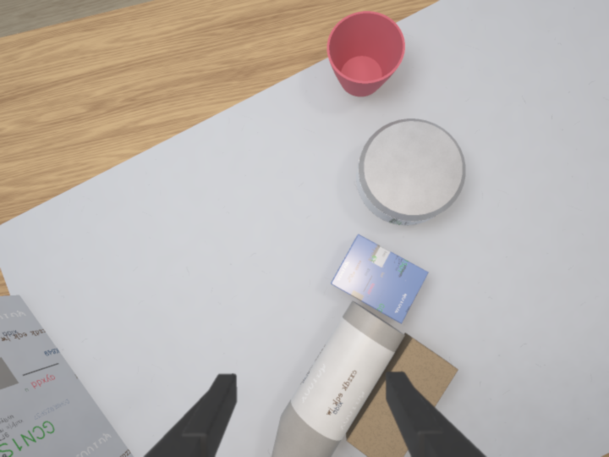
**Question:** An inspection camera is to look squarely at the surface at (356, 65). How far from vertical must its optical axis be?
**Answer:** approximately 0 deg

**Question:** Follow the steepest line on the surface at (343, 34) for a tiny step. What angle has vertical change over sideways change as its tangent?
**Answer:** approximately 77 deg

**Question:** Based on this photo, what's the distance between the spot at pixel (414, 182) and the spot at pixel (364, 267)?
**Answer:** approximately 8 cm

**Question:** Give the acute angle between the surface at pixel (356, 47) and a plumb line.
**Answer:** approximately 16 deg

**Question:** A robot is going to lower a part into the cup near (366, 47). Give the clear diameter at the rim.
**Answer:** approximately 6 cm

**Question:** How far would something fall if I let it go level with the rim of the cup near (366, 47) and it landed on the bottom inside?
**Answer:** approximately 4 cm

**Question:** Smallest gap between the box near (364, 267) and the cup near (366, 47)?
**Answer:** approximately 12 cm

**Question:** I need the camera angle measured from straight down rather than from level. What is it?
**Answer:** approximately 8 deg

